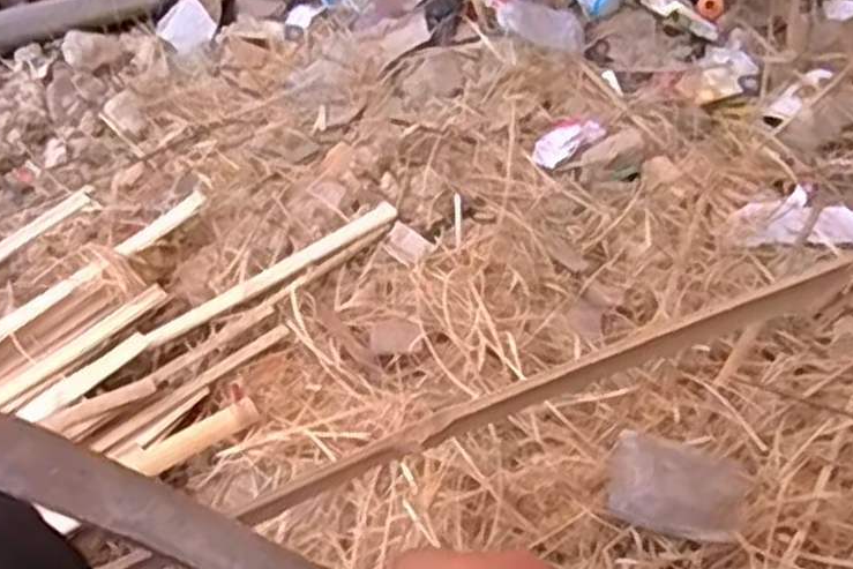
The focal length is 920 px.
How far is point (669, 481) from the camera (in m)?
0.822
